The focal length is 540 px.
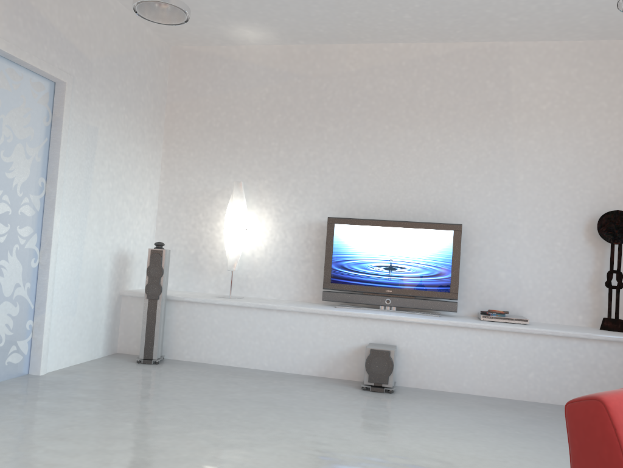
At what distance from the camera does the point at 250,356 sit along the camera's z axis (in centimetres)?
534

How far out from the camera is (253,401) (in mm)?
4149

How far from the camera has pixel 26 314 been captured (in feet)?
14.6

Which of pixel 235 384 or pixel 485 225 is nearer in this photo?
pixel 235 384

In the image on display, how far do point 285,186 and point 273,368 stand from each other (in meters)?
1.98

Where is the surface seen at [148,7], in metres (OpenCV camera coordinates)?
(-1.13, -1.57, 3.73)

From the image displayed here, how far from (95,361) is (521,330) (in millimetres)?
3956

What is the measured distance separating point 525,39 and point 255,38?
9.30 feet

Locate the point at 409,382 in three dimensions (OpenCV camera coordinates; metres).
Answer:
(0.91, 1.38, 5.01)

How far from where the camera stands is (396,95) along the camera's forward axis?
5.79 m

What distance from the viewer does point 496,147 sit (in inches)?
219

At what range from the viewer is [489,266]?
18.0ft

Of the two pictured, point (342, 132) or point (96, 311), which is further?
point (342, 132)

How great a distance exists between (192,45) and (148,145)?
132 centimetres

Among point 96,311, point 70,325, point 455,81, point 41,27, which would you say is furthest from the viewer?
point 455,81

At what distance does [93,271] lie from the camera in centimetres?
516

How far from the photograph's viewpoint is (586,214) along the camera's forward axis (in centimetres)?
534

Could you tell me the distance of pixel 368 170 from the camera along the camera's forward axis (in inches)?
229

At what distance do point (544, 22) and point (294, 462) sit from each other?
4.51 meters

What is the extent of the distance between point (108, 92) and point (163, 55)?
124cm

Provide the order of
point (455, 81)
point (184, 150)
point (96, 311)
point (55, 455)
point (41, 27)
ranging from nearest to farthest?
1. point (55, 455)
2. point (41, 27)
3. point (96, 311)
4. point (455, 81)
5. point (184, 150)

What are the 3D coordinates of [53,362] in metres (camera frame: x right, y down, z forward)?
(-2.23, 1.11, 4.67)

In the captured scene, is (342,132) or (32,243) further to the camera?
(342,132)
